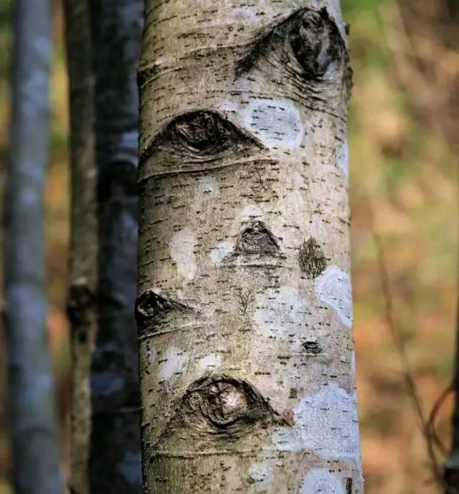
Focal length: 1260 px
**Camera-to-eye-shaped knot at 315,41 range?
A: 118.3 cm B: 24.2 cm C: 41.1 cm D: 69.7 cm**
A

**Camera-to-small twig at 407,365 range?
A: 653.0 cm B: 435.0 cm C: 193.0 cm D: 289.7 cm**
C

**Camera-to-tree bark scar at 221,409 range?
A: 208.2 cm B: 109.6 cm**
B

